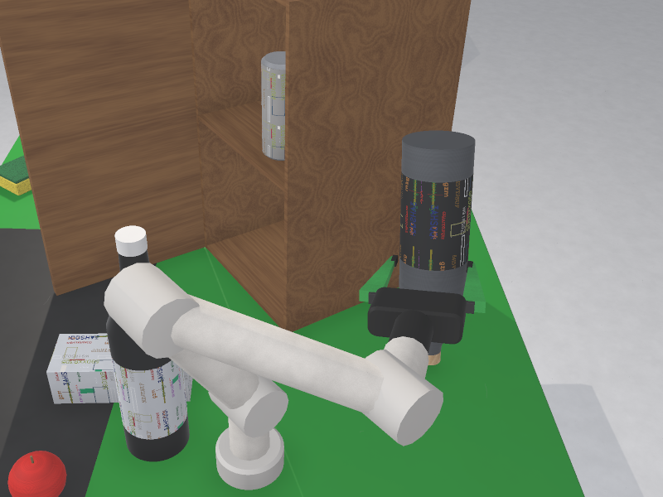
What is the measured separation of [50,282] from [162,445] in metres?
0.40

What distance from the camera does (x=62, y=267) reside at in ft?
3.62

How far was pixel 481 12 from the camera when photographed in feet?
16.08

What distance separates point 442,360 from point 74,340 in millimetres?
496

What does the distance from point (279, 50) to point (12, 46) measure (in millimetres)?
381

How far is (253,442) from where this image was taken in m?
0.84

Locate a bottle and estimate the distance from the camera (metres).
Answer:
(146, 378), 0.808 metres

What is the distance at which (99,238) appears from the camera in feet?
3.66

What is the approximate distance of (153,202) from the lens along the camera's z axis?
1.14 metres

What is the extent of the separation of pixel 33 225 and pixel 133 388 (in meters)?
0.57

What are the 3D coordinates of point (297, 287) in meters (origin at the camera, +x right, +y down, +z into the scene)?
(-0.047, 0.055, 1.042)

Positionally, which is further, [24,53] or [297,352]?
[24,53]

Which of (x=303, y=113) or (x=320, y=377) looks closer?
(x=320, y=377)

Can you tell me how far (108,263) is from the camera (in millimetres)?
1146

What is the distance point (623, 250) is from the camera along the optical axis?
2.73 m

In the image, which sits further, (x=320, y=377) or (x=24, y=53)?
(x=24, y=53)

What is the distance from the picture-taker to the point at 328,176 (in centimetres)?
96.8

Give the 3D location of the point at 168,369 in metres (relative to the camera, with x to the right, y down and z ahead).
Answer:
(-0.178, 0.132, 0.818)
